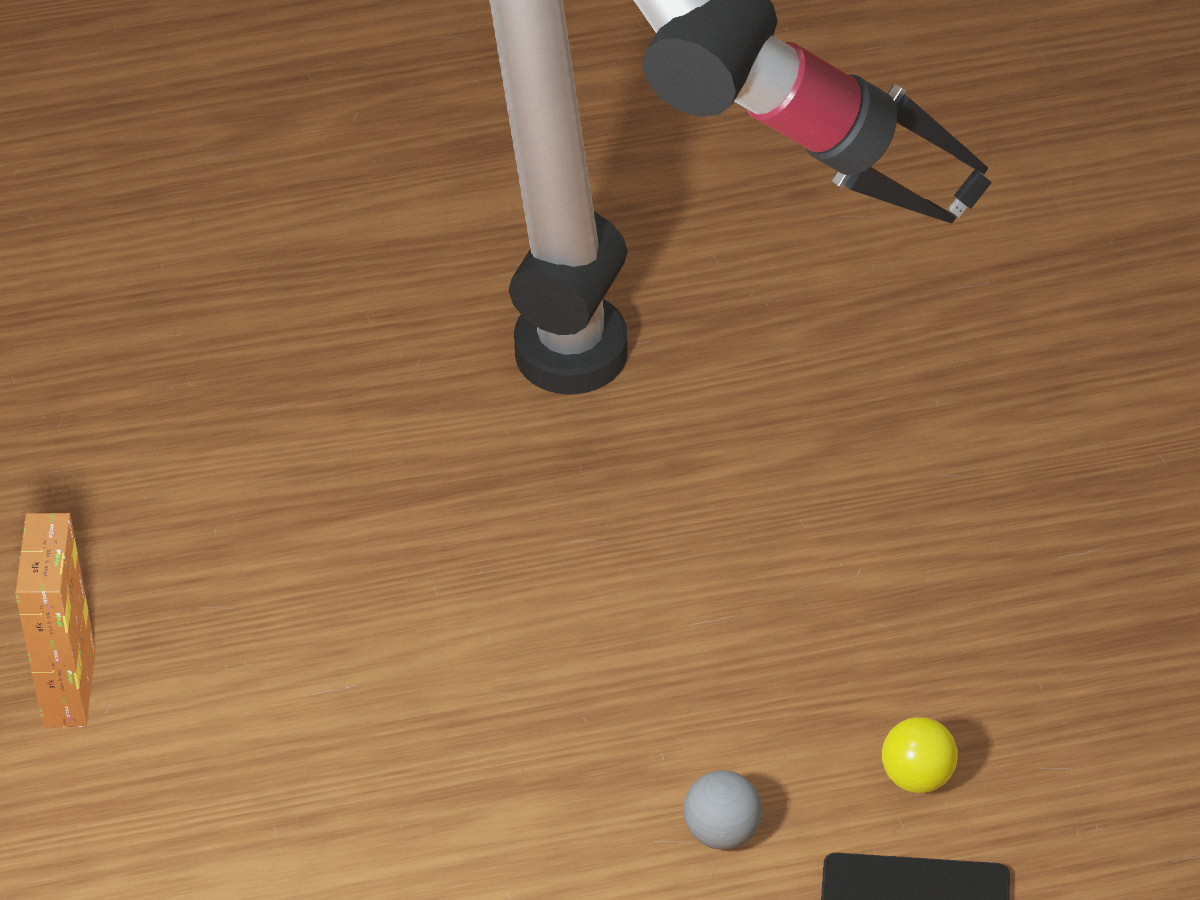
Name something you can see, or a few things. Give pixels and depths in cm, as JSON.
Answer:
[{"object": "box", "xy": [55, 619], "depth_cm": 334.0}]

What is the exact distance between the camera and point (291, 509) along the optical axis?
361.3 cm

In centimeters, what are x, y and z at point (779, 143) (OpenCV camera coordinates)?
(17.7, -30.3, 391.0)

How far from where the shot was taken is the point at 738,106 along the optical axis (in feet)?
12.943

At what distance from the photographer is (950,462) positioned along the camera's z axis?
3635 millimetres

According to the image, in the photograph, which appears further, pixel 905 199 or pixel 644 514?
pixel 644 514

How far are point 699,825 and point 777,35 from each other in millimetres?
1013

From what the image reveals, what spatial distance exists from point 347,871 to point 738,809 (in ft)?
1.104

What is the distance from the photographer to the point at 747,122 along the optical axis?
393.0 cm

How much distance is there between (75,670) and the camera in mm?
3394

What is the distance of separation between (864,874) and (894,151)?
0.868 metres

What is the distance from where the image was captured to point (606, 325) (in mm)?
3707

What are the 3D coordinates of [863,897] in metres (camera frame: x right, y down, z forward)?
(0.221, 0.375, 3.314)

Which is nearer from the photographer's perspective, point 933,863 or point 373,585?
point 933,863

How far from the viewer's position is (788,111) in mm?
3195

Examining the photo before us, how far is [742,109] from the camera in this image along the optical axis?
394.2 centimetres

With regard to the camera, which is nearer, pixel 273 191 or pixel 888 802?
pixel 888 802

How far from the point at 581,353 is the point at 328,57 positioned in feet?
1.677
